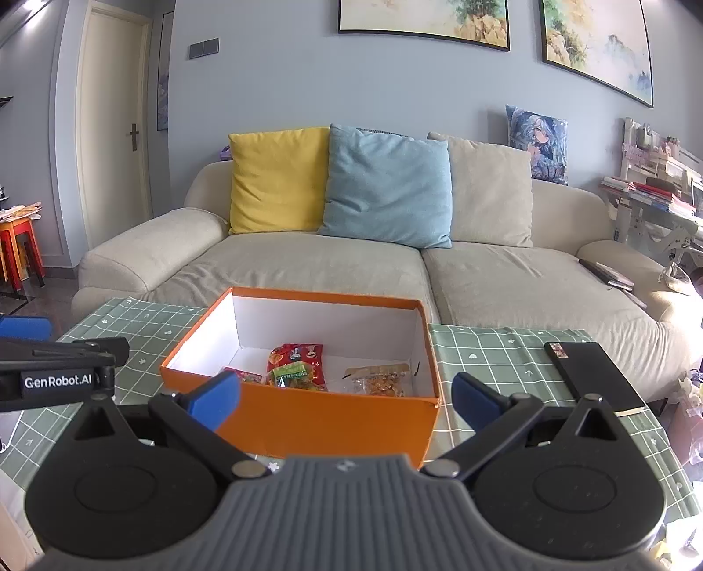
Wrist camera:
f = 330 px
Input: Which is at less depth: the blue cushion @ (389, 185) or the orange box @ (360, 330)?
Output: The orange box.
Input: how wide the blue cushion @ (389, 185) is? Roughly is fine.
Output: About 43 cm.
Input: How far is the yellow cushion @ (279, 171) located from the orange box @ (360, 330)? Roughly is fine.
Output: About 84 cm.
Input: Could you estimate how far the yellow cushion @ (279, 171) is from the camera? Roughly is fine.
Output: About 112 cm.
